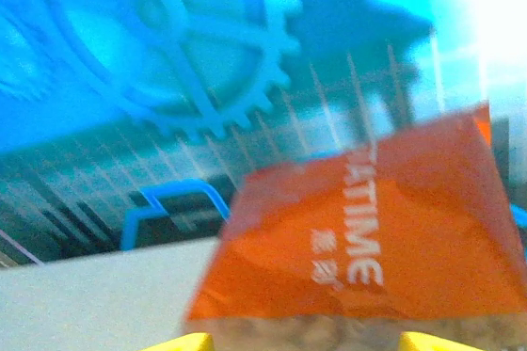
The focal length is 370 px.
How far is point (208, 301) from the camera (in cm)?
18.3
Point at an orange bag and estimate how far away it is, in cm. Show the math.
Pixel: (375, 243)
Edges: (204, 330), (522, 250)
Size in the image = sqrt((522 - 204)^2 + (330 - 250)^2) = 328 px
Physical size ≈ 14.7 cm
Distance = focal length * physical size / size in the image = 370 * 14.7 / 328 = 16.6 cm
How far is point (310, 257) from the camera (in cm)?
17.9
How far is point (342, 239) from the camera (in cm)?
17.8
